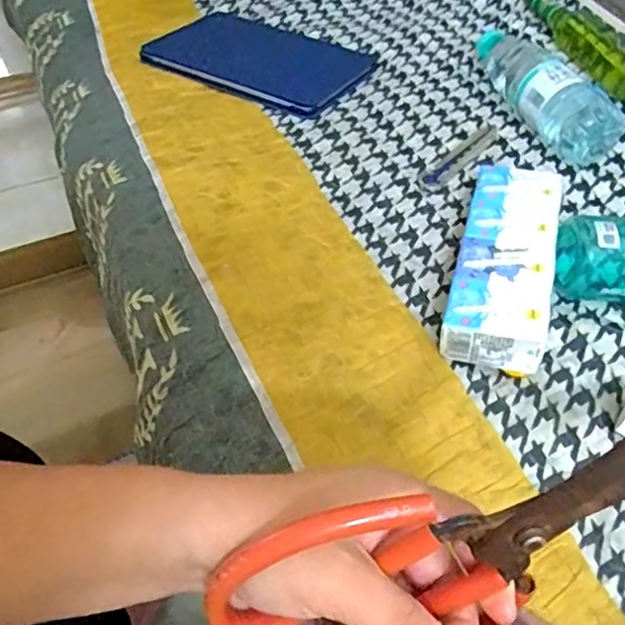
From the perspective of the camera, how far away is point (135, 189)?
0.569 meters

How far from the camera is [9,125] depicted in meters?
1.343

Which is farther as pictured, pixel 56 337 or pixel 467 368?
pixel 56 337

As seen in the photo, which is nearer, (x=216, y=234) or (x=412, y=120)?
(x=216, y=234)

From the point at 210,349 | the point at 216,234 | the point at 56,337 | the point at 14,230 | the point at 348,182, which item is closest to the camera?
the point at 210,349

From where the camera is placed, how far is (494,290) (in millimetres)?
460

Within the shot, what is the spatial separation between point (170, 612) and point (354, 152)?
1.870 feet

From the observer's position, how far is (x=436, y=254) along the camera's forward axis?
533 mm

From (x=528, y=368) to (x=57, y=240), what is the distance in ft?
2.093

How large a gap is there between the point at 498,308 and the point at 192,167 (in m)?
0.314

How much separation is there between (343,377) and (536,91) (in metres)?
0.387

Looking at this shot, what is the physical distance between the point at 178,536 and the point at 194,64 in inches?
25.25

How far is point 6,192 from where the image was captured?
118.3cm

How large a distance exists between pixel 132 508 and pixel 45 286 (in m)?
0.708

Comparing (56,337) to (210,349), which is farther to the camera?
(56,337)

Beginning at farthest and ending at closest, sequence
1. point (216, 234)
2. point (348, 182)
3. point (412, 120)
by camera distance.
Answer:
1. point (412, 120)
2. point (348, 182)
3. point (216, 234)

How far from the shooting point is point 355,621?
207mm

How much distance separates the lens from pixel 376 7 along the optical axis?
0.877 meters

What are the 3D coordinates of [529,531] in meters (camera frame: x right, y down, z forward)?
(0.075, 0.076, 0.209)

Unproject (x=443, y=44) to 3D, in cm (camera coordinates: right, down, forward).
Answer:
(16.9, -34.7, 78.2)

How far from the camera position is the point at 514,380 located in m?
0.470

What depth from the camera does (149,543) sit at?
231mm

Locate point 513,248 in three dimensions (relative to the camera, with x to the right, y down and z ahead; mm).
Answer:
(163, -52, 491)
